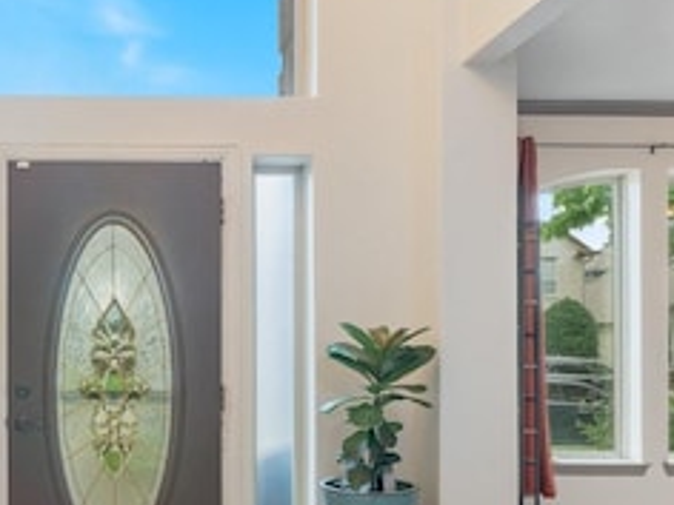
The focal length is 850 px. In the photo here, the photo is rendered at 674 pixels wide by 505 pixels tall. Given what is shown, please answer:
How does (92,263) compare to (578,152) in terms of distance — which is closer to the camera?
(92,263)

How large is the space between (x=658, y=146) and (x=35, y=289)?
377 centimetres

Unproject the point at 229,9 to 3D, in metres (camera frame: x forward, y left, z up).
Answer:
(3.86, 0.49, 1.06)

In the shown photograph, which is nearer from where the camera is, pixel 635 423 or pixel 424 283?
pixel 424 283

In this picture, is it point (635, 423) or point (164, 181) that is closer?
point (164, 181)

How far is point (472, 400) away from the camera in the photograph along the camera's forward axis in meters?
3.46

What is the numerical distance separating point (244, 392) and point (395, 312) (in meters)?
0.71

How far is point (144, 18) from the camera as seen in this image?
3719 millimetres

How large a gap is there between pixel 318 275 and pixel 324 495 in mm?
895

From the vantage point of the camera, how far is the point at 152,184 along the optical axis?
348 centimetres

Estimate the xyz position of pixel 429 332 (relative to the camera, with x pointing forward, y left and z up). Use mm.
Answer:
(3503, -337, -324)

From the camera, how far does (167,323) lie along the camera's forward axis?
3456 millimetres

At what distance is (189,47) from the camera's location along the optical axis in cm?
371

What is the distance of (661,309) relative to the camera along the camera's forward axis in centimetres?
548

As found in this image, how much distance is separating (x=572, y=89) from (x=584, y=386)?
1.70 meters

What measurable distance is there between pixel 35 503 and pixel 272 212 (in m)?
1.59

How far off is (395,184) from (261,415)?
43.7 inches

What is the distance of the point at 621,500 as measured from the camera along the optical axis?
528 cm

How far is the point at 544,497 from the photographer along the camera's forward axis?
510cm

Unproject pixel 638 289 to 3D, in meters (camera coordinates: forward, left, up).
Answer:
(5.48, -1.67, -0.25)

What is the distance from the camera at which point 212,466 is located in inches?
135
